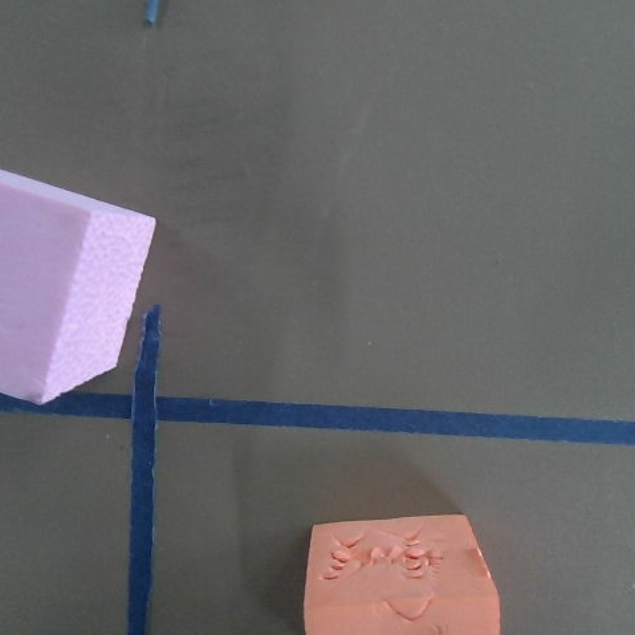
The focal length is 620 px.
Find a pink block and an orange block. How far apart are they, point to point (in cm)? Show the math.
Pink block: at (33, 298), depth ≈ 17.7 cm
Orange block: at (401, 578), depth ≈ 20.4 cm
Offset in the image plane ≈ 14.1 cm
Depth offset = 20.4 − 17.7 = 2.7 cm
Total distance = √(offset in the image plane² + depth offset²) = √(14.1² + 2.7²) = 14.4 cm
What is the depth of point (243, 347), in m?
0.24
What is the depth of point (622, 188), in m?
0.24
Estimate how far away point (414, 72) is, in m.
0.23
